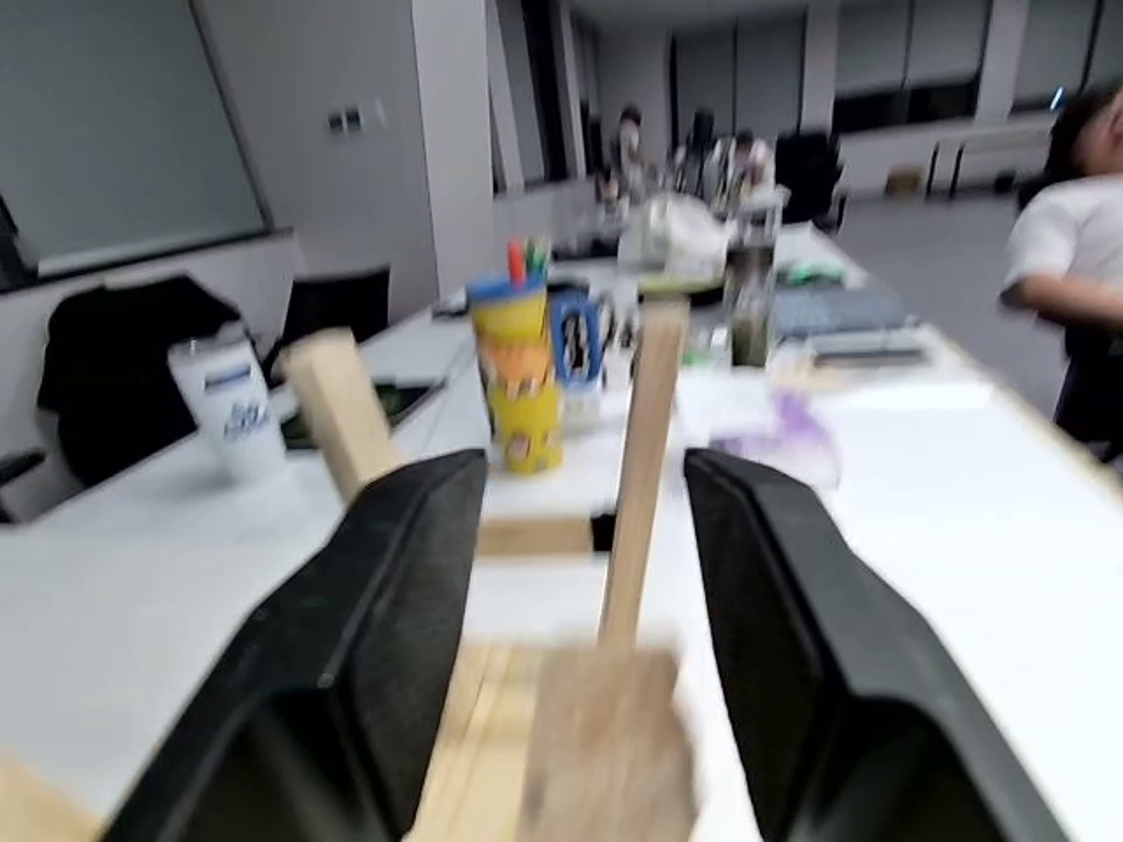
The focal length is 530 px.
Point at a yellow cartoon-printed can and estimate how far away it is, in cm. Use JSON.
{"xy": [509, 314], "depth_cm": 51.4}
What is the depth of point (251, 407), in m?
0.641
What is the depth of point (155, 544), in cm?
55.9
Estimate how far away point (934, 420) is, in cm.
58.2
